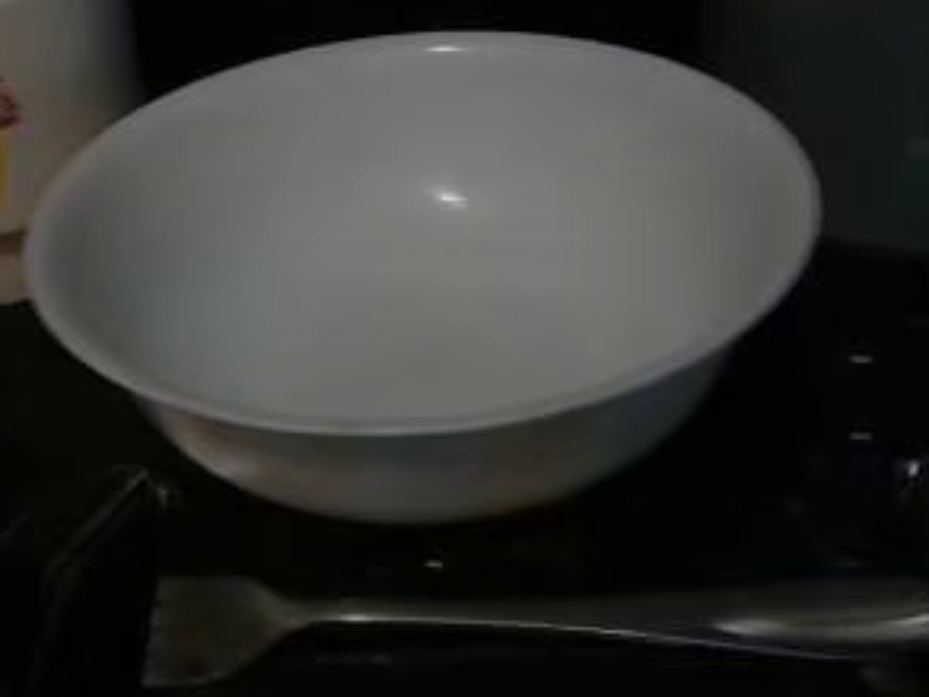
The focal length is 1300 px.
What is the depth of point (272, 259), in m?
0.299
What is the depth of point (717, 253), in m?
0.268
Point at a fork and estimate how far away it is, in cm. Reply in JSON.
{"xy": [221, 625], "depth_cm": 23.5}
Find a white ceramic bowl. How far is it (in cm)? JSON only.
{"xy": [412, 278], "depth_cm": 30.5}
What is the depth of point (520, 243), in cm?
30.4
